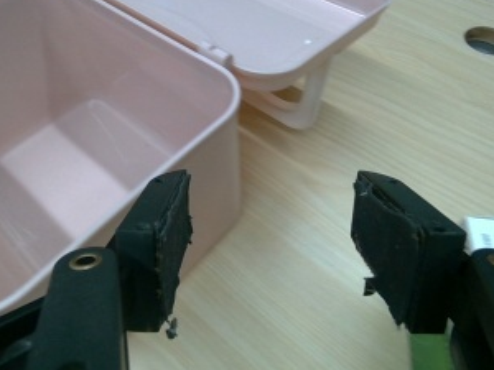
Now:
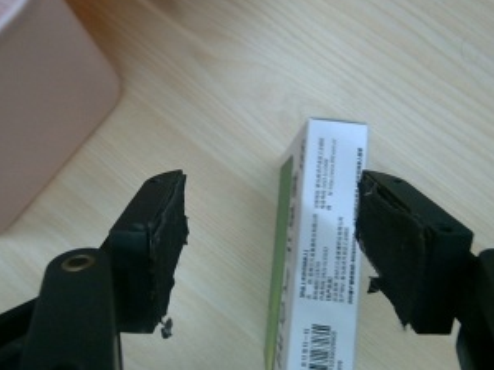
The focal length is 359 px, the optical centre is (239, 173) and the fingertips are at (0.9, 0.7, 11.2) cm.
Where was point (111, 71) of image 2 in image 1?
[239, 191]
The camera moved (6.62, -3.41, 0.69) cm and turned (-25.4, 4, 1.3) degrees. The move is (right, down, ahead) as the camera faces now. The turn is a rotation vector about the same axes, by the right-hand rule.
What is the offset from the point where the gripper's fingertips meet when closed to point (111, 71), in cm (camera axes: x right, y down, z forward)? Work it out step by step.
Same point in image 1: (239, 191)
Lens distortion: small
With the camera's turn undone = (239, 191) rotated by (25.4, -4, -1.3) degrees = (211, 24)
Disparity in x = 211 - 111 = 100 px
Pixels from centre = 211 - 239 = -28 px
Depth = (focal length · move right - pixels from centre · move ahead) / disparity = (359 · 6.62 - (-28) · 0.69) / 100 = (2376.58 - (-19.32)) / 100 = 2395.9 / 100 = 24.0 cm
Right of the camera = (x - centre x) · depth / focal length = (111 - 239) · 24.0 / 359 = -8.6 cm
Down from the camera = (y - centre y) · depth / focal length = (71 - 173) · 24.0 / 359 = -6.8 cm
From the fingertips = (right, down, depth) - fingertips = (-8.6, -6.8, 24.0) - (0.9, 0.7, 11.2) = (-9.5, -7.5, 12.8) cm
Is that point where the fingertips would close? no
